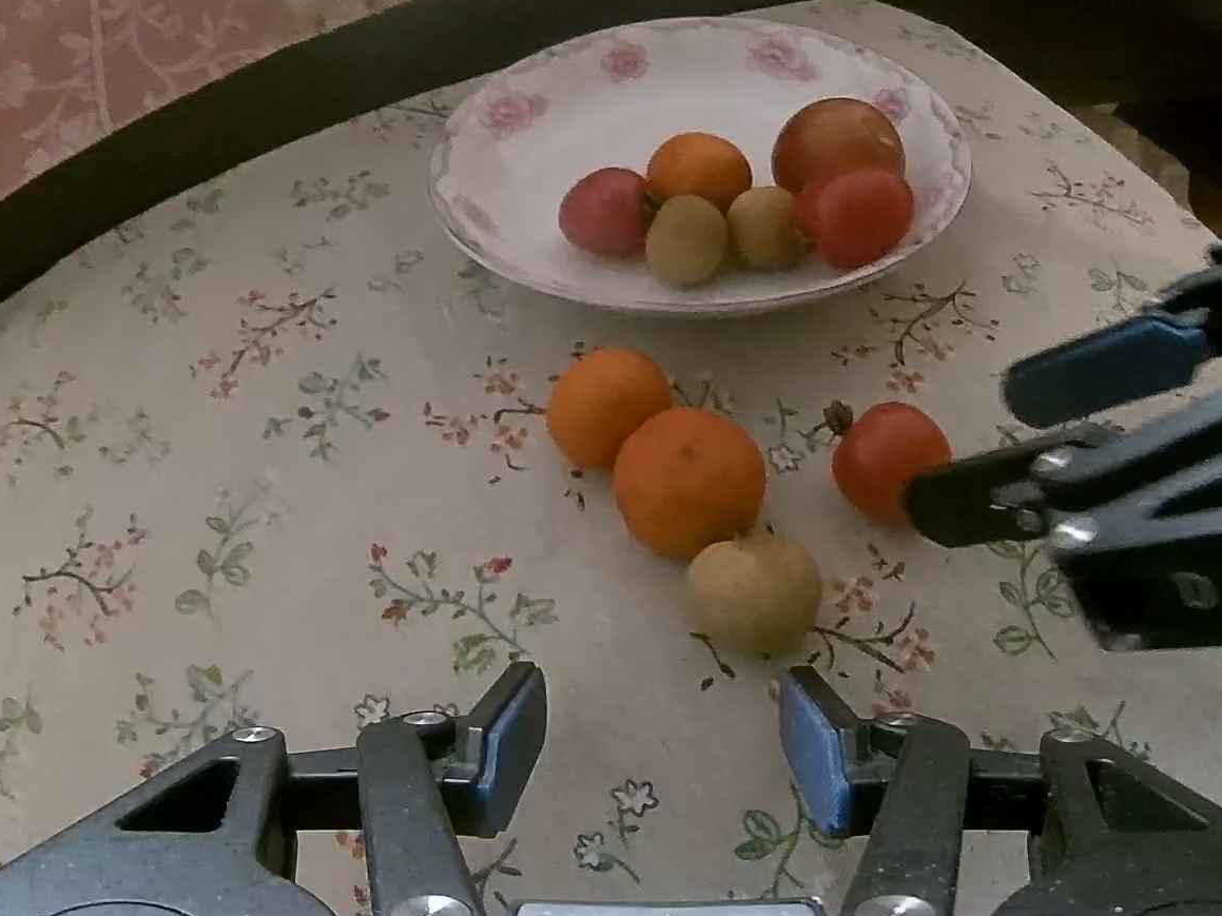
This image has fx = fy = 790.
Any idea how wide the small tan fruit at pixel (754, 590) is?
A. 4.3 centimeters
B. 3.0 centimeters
B. 3.0 centimeters
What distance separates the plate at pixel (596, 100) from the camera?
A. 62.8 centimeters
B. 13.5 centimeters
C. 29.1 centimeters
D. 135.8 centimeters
C. 29.1 centimeters
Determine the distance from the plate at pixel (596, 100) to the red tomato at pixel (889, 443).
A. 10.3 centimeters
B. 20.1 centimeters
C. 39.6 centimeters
B. 20.1 centimeters
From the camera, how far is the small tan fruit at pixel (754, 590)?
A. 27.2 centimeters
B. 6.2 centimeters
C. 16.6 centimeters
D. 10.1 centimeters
C. 16.6 centimeters
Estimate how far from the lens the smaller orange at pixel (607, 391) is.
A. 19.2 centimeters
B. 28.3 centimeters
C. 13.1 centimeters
A. 19.2 centimeters
